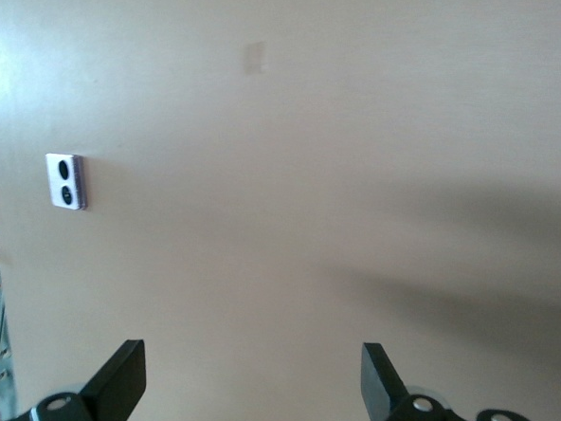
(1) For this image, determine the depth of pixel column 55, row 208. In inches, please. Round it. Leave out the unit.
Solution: 25
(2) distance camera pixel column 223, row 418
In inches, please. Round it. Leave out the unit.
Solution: 20
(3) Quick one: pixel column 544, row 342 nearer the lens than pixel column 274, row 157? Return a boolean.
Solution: true
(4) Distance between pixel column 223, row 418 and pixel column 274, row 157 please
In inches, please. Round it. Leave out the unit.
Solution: 14
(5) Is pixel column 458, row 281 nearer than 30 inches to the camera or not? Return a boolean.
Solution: true
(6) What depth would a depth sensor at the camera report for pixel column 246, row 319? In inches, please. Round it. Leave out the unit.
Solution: 17
